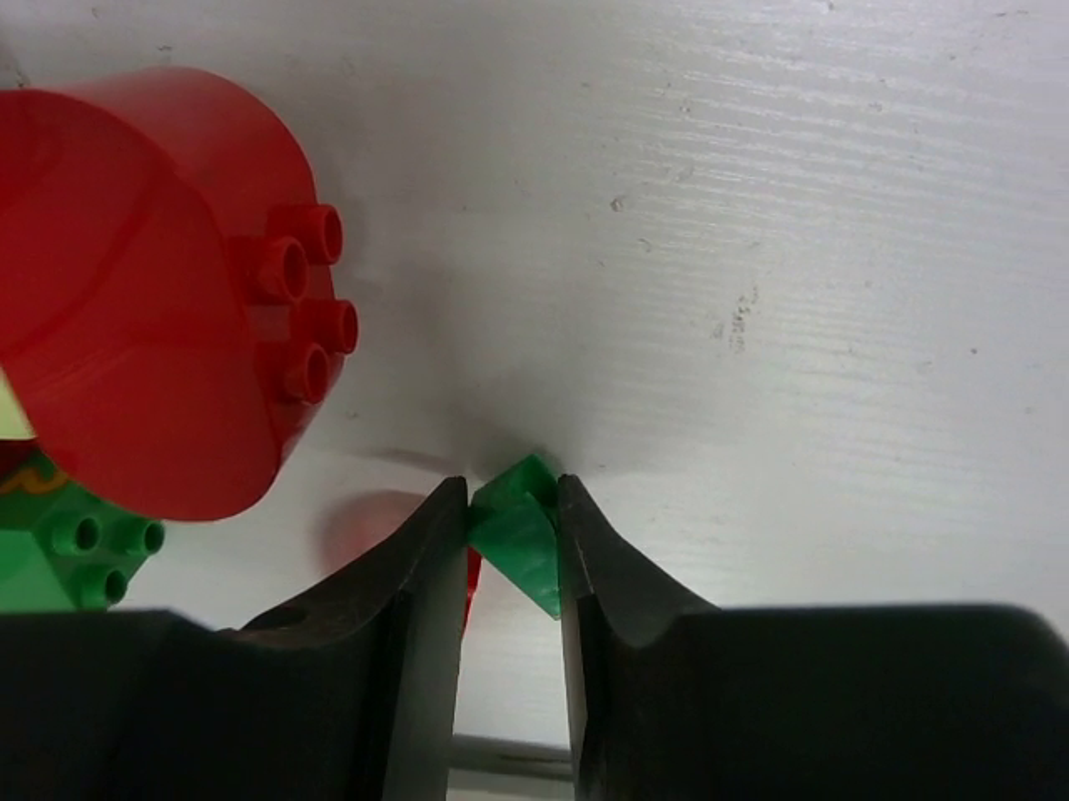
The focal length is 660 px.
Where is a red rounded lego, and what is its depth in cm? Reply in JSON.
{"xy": [176, 329], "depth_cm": 8.6}
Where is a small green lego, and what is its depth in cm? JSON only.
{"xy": [72, 549], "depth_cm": 13.7}
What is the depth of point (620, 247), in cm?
12.6
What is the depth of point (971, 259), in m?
0.123
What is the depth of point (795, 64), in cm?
10.8
